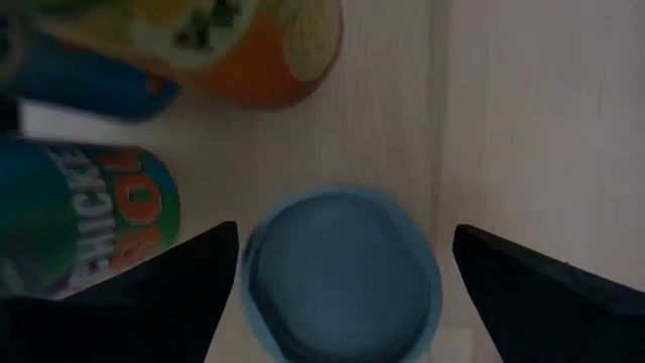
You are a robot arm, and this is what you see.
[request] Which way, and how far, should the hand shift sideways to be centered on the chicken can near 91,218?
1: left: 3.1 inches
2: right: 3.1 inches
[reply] 1
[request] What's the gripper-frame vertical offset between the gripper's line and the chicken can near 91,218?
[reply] up: 0.6 inches
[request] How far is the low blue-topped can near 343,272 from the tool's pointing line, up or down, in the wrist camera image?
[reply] down: 0.3 inches
